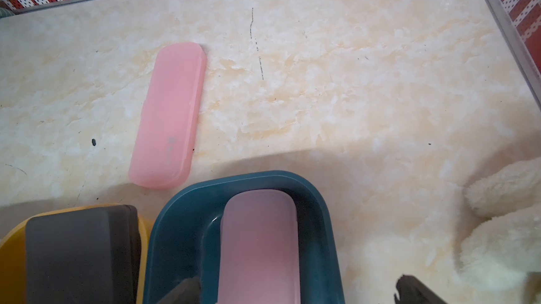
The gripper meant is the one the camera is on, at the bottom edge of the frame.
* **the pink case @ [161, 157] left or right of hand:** left
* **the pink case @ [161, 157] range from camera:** 280 mm
